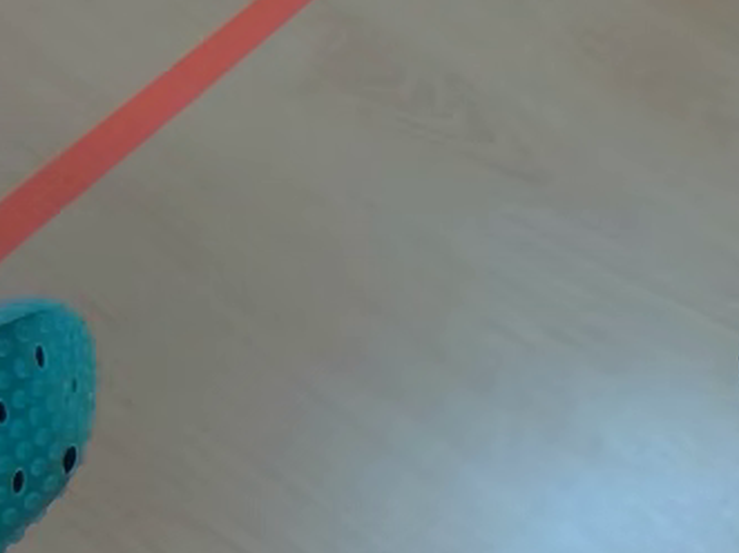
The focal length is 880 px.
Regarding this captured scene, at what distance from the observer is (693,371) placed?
15.10 inches

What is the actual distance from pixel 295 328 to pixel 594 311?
0.444 ft

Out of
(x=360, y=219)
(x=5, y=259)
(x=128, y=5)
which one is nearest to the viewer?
(x=5, y=259)

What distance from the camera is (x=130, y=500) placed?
0.324 metres

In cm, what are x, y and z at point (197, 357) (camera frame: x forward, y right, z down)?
(35.6, -6.6, 3.2)

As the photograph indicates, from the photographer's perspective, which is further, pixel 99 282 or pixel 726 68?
pixel 726 68

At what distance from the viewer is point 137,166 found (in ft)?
1.310

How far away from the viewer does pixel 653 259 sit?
1.357ft

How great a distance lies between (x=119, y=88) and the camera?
42.0 centimetres

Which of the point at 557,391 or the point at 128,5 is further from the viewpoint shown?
the point at 128,5

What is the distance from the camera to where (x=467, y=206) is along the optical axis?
0.414m

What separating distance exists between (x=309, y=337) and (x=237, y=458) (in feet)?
0.191

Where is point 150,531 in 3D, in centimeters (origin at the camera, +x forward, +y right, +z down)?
(31.9, -7.6, 9.1)

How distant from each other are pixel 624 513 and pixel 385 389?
0.110 m

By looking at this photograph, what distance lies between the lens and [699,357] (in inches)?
15.28

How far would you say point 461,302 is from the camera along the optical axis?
0.386m

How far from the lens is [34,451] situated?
0.112 meters

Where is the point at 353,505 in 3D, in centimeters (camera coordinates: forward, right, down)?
(33.2, -0.5, 8.7)

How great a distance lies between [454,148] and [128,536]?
0.752ft

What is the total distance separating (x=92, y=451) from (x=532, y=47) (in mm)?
304

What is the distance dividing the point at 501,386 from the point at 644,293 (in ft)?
0.299

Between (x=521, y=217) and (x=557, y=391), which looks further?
(x=521, y=217)

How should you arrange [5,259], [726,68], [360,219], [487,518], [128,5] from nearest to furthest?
[487,518]
[5,259]
[360,219]
[128,5]
[726,68]
